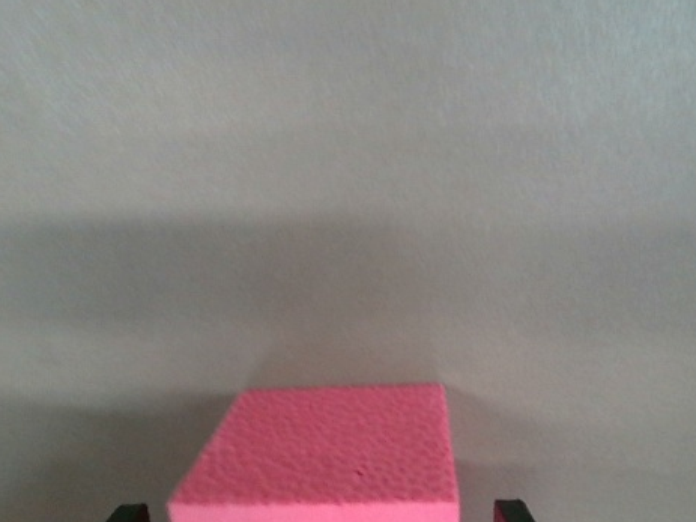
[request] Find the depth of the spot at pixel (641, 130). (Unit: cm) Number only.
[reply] 15.1
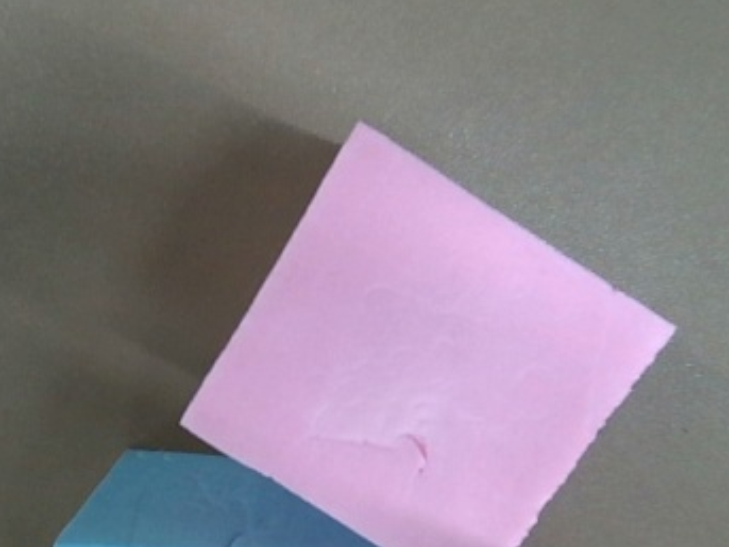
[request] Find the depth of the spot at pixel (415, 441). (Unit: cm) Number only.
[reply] 14.0
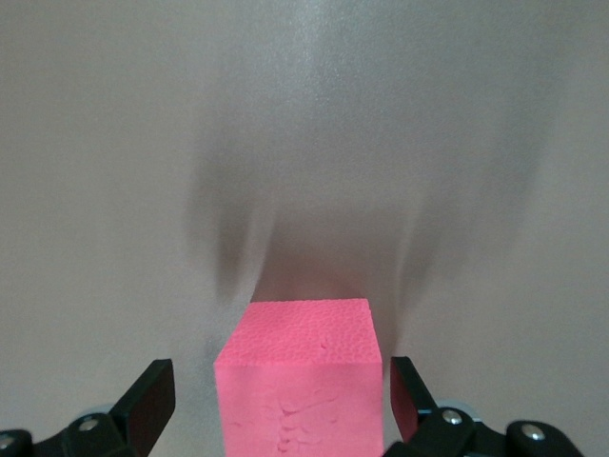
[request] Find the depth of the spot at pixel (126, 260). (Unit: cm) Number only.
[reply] 19.0
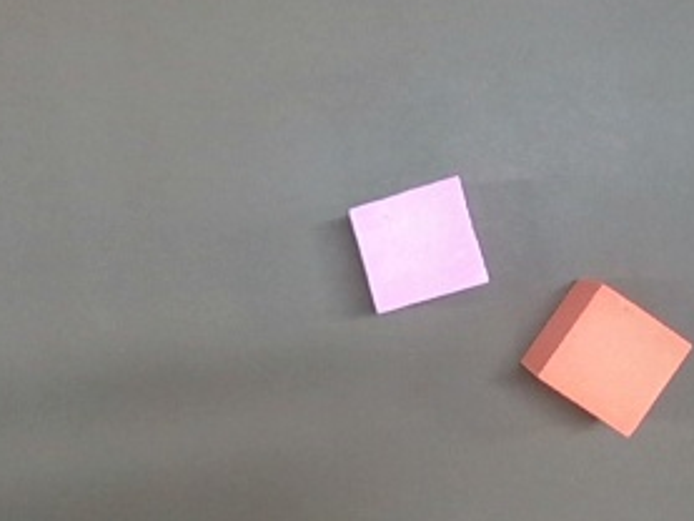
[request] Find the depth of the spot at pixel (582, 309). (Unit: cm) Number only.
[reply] 53.0
